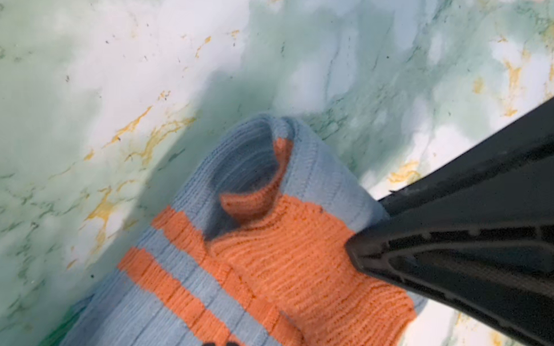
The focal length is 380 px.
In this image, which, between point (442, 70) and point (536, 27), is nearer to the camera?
point (442, 70)

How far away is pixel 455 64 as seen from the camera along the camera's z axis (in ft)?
0.724

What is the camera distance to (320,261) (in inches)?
5.52

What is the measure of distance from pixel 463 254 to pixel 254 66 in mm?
97

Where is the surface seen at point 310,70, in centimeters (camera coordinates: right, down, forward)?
(1.3, -4.3, 17.2)

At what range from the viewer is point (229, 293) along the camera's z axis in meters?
0.142

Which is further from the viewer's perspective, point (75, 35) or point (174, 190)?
point (174, 190)

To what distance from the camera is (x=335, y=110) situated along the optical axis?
0.180m

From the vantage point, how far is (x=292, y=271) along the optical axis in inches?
5.42

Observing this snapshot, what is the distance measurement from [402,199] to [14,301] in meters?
0.134

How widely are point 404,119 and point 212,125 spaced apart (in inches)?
4.04

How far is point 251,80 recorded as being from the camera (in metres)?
0.157

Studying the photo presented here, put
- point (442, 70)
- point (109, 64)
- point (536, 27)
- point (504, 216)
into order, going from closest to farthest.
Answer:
point (504, 216)
point (109, 64)
point (442, 70)
point (536, 27)

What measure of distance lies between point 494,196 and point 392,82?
0.099 meters

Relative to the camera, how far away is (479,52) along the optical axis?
23.1 centimetres

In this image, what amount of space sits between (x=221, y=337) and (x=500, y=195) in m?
0.097

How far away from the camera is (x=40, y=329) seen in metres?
0.120

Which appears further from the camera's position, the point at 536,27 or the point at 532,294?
the point at 536,27

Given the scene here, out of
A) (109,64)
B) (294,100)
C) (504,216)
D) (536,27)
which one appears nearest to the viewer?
(504,216)

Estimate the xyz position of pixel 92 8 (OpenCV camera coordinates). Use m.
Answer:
(-0.065, -0.055, 0.123)

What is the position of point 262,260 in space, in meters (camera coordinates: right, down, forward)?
(-0.006, 0.027, 0.133)

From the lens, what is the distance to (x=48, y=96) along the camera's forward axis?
11.7cm

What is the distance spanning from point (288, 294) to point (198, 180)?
1.93 inches
